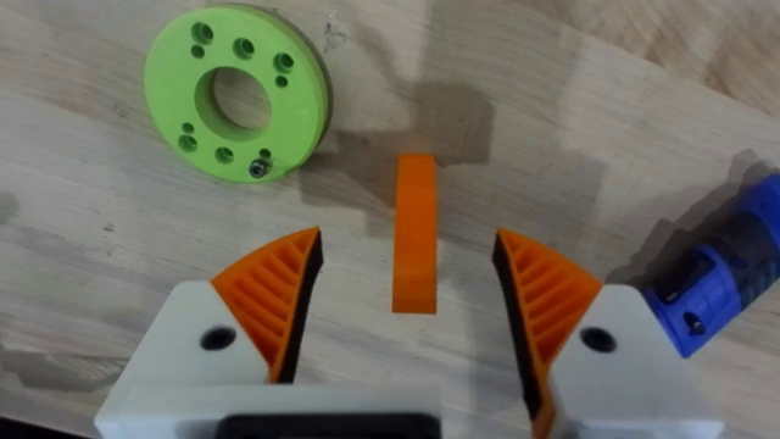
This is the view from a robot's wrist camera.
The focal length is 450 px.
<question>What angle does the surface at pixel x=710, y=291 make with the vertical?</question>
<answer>69 deg</answer>
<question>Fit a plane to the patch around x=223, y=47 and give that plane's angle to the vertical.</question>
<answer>90 deg</answer>
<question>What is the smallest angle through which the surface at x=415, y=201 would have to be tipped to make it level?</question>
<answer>73 deg</answer>
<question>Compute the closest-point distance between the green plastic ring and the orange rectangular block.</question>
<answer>42 millimetres</answer>
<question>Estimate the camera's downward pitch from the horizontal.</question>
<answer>59 deg</answer>
